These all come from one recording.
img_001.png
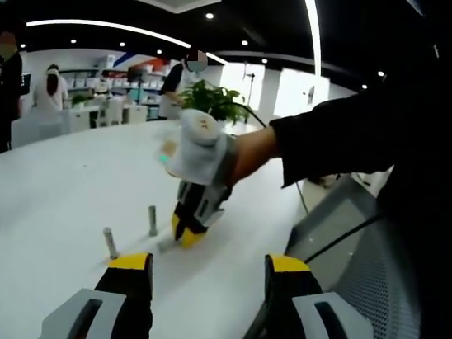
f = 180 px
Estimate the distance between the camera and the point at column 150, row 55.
~3.93 meters.
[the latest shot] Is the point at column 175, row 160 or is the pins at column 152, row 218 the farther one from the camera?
The pins at column 152, row 218.
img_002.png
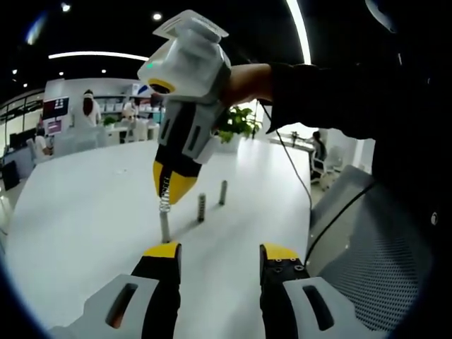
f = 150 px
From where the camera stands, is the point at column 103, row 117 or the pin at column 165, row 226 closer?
The pin at column 165, row 226.
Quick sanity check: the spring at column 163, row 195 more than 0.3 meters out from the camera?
No.
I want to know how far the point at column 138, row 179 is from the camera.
~0.42 meters.
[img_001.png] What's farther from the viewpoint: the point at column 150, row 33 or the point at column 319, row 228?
The point at column 150, row 33.
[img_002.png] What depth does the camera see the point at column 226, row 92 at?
~0.14 meters.
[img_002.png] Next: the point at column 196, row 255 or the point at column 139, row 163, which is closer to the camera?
The point at column 196, row 255.
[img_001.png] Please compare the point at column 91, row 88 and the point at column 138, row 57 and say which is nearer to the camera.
The point at column 91, row 88.
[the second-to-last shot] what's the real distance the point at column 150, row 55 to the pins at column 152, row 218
~5.40 meters.
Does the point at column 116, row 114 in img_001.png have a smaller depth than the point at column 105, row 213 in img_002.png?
No.
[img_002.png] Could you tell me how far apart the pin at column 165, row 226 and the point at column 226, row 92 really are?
~0.20 meters.
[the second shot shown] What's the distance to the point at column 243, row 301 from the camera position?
~0.13 meters.
